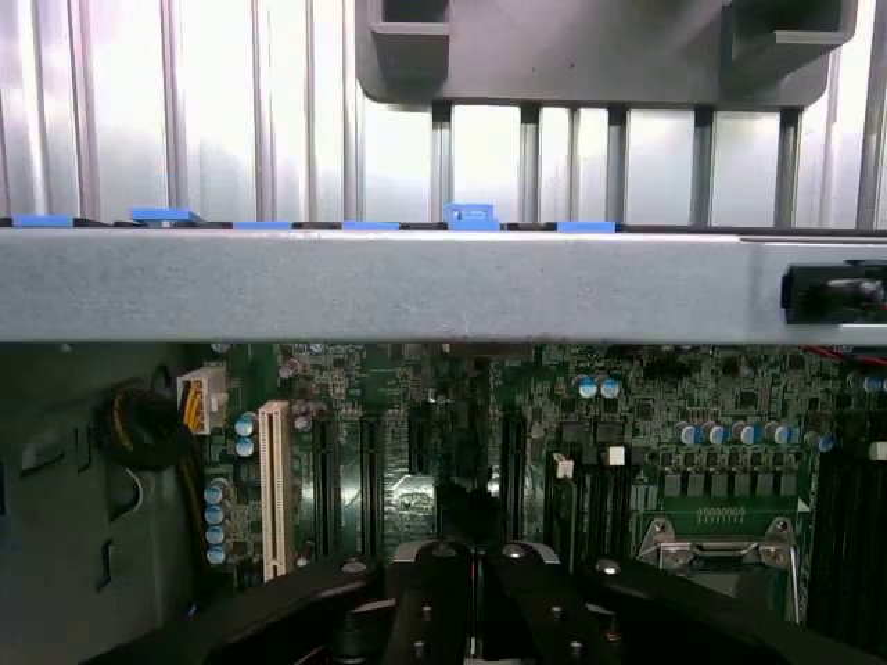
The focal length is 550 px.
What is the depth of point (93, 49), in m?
0.241
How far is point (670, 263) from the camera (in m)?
0.083
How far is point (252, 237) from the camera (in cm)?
8.2
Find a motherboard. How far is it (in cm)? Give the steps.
Location: (672, 457)
Opposite edges: (204, 448), (817, 485)
Span in pixels = √((817 − 204)² + (485 − 448)²) = 614 px
True span ≈ 27.8 cm
Depth = focal length × true span / span in pixels = 550 × 27.8 / 614 = 24.9 cm
